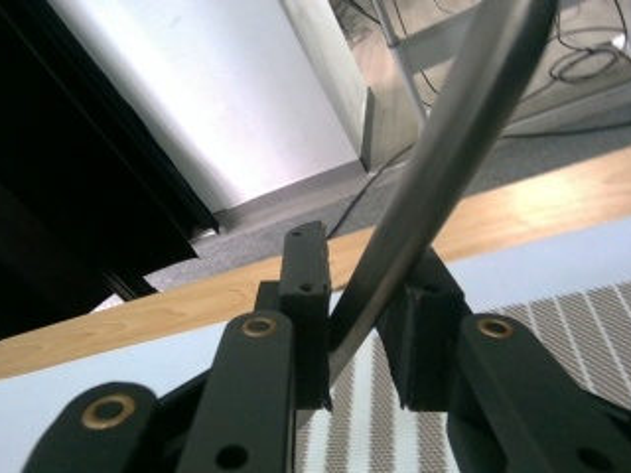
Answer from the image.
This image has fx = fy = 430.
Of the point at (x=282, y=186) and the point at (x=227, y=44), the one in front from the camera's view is the point at (x=227, y=44).
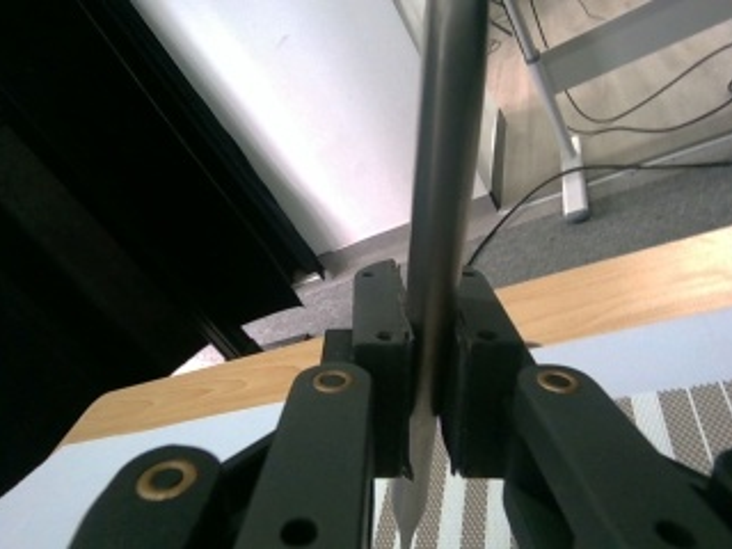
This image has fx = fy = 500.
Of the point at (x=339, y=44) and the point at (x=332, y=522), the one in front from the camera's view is the point at (x=332, y=522).
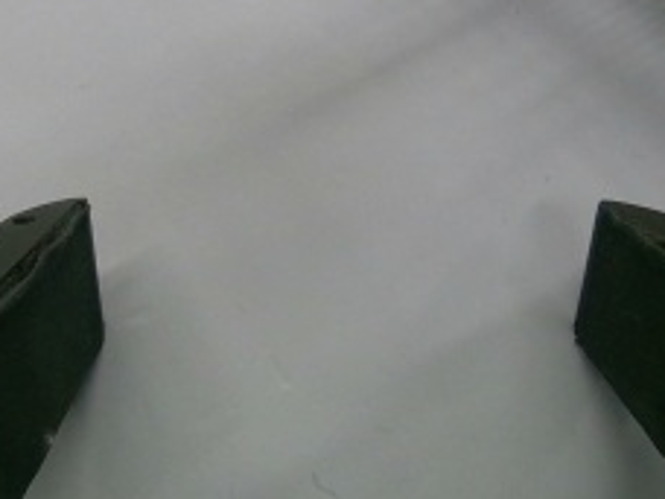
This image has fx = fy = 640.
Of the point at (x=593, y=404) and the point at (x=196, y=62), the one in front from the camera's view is the point at (x=593, y=404).
